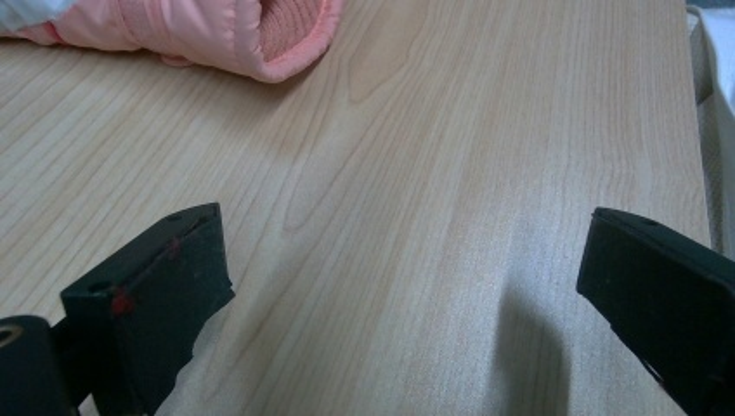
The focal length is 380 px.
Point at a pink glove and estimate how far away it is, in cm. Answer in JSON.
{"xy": [259, 39], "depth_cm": 12.6}
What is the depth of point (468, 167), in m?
0.131
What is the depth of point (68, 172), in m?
0.129
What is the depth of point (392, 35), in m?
0.167
